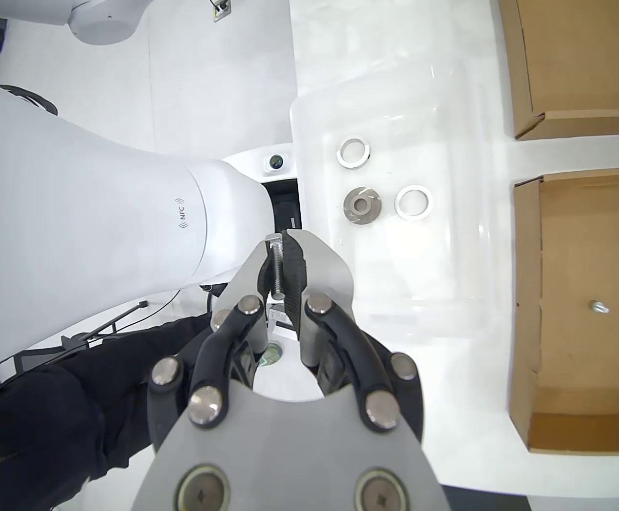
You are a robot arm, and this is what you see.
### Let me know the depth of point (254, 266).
Approximately 10.9 cm.

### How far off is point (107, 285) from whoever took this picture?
Point (107, 285) sits about 22.6 cm away.

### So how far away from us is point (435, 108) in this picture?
Roughly 31.0 cm.

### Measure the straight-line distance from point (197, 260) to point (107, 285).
They're about 10.8 cm apart.

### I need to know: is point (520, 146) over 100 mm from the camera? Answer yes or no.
yes

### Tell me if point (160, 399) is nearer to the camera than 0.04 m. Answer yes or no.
no

